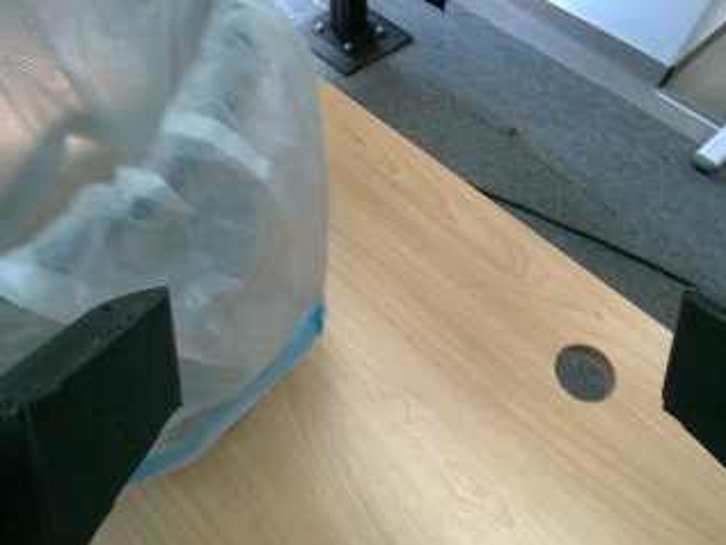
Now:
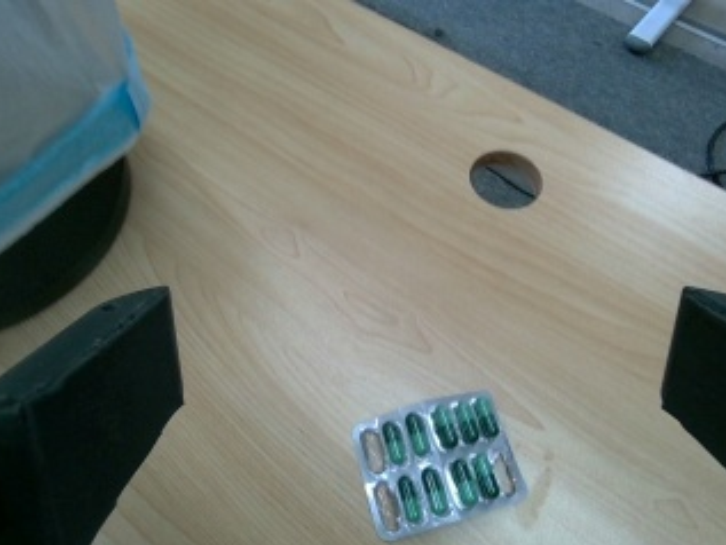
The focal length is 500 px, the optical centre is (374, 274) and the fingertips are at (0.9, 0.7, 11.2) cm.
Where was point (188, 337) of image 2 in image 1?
[320, 483]
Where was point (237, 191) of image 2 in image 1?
[364, 354]
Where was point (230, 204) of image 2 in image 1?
[357, 366]
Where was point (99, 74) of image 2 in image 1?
[303, 304]
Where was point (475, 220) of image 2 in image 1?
[557, 409]
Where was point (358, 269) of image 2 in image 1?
[458, 441]
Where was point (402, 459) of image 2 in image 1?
out of view
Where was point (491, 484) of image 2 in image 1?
out of view
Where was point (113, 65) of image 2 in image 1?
[315, 299]
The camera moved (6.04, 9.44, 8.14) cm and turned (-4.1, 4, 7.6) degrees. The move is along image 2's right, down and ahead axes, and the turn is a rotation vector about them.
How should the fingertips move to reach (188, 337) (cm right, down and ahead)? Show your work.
Same point in image 1: (320, 483)
Lens distortion: small
With the camera's turn undone = (320, 483) rotated by (4.1, -4, -7.6) degrees = (312, 451)
Disparity in x = 312 - 188 = 124 px
Pixels from centre = 312 - 374 = -62 px
Depth = (focal length * move right - pixels from centre * move ahead) / disparity = (500 * 6.04 - (-62) * 8.14) / 124 = (3020 - (-504.68)) / 124 = 3524.68 / 124 = 28.4 cm
Right of the camera = (x - centre x) * depth / focal length = (188 - 374) * 28.4 / 500 = -10.6 cm
Down from the camera = (y - centre y) * depth / focal length = (337 - 274) * 28.4 / 500 = 3.6 cm
From the fingertips = (right, down, depth) - fingertips = (-10.6, 3.6, 28.4) - (0.9, 0.7, 11.2) = (-11.5, 2.9, 17.2) cm
If I closed now, would that point be between the fingertips? no
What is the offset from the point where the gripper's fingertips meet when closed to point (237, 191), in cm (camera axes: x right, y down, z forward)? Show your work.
Same point in image 1: (364, 354)
Lens distortion: small
With the camera's turn undone = (364, 354) rotated by (4.1, -4, -7.6) degrees = (338, 321)
Disparity in y = 321 - 191 = 130 px
Pixels from centre = 321 - 274 = 47 px
Depth = (focal length * move down - pixels from centre * move ahead) / disparity = (500 * 9.44 - 47 * 8.14) / 130 = (4720 - 382.58) / 130 = 4337.42 / 130 = 33.4 cm
Right of the camera = (x - centre x) * depth / focal length = (237 - 374) * 33.4 / 500 = -9.2 cm
Down from the camera = (y - centre y) * depth / focal length = (191 - 274) * 33.4 / 500 = -5.5 cm
From the fingertips = (right, down, depth) - fingertips = (-9.2, -5.5, 33.4) - (0.9, 0.7, 11.2) = (-10.1, -6.2, 22.2) cm
If I closed now, would that point be between the fingertips? no
